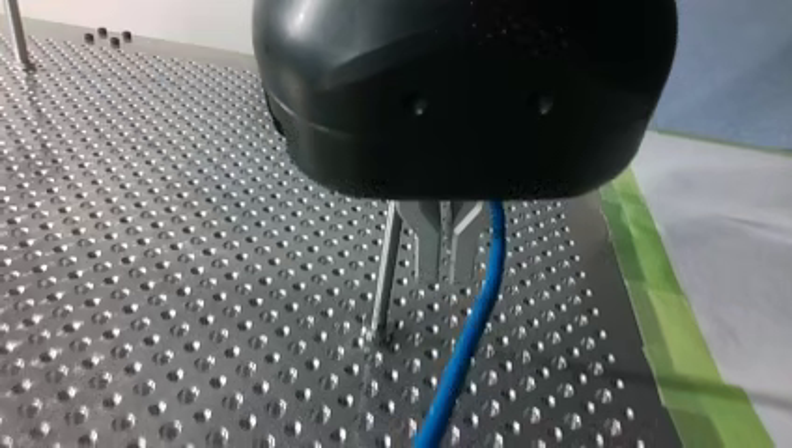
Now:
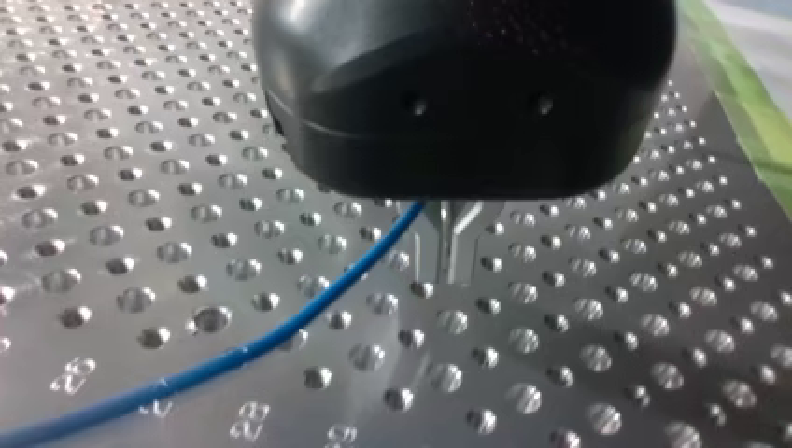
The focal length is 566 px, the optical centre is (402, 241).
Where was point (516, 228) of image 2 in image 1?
out of view
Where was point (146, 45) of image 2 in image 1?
[91, 337]
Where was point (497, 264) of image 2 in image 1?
out of view
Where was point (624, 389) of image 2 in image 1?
out of view
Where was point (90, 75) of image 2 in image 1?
[39, 398]
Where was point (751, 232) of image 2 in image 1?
out of view
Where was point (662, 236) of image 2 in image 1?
out of view
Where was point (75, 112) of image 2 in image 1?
out of view
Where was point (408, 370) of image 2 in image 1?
out of view
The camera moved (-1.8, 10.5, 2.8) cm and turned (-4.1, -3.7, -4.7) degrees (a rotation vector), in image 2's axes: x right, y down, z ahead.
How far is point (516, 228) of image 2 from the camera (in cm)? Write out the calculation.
Same point in image 1: out of view, so can't triangulate
Depth by eye ~ 19.8 cm
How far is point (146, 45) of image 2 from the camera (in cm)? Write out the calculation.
Same point in image 1: (91, 337)
Lens distortion: small
Without the rotation = (91, 337) rotated by (4.1, 3.7, 4.7) degrees = (134, 270)
Disparity in y = 270 - 45 = 225 px
Pixels from centre = 270 - 241 = 29 px
Depth = (focal length * move down - pixels from centre * move ahead) / disparity = (566 * 10.5 - 29 * 2.8) / 225 = (5943 - 81.2) / 225 = 5861.8 / 225 = 26.1 cm
